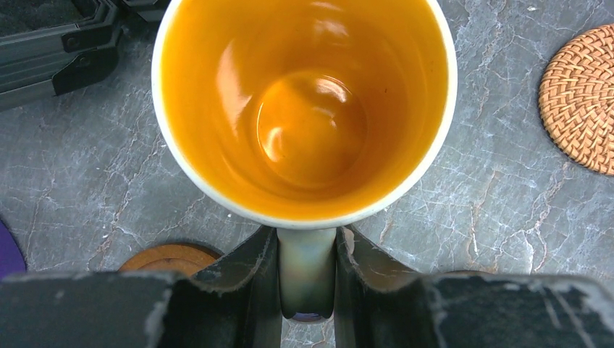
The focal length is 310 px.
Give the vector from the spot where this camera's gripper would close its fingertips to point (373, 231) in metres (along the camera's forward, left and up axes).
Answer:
(0.063, -0.043, -0.020)

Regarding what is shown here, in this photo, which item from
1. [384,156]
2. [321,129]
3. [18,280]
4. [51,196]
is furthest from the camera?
[51,196]

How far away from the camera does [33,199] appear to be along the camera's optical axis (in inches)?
9.37

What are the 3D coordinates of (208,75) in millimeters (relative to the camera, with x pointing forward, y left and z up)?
(109, 36, 35)

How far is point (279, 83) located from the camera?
0.479ft

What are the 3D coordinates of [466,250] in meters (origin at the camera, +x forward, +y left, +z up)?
(0.205, -0.102, -0.050)

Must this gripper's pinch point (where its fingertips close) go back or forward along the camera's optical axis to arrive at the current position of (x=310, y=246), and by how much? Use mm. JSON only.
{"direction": "back", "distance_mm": 42}

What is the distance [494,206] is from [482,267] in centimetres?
4.1

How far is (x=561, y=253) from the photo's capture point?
19.9 centimetres

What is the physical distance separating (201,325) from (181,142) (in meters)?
0.055

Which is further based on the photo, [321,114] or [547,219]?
[547,219]

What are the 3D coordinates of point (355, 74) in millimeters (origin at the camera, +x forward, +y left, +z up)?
(136, -19, 44)

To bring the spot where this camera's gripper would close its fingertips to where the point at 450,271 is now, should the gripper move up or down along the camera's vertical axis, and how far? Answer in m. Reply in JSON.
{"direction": "down", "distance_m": 0.045}

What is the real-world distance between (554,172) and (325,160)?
0.163 metres

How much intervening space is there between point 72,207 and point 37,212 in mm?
30

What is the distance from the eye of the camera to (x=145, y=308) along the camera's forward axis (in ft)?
0.106

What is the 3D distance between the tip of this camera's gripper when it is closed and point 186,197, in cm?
11.8

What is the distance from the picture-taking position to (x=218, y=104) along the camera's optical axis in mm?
116

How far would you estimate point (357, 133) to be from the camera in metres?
0.146

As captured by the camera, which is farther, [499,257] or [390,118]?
[499,257]

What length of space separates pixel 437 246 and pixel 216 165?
6.48 inches

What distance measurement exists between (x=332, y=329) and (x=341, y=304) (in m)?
0.130

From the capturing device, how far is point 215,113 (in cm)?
11.4

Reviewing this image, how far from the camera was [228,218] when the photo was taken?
0.730ft

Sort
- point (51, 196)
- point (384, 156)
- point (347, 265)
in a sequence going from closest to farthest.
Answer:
point (347, 265), point (384, 156), point (51, 196)

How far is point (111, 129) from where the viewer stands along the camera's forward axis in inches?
9.29

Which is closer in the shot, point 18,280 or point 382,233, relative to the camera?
point 18,280
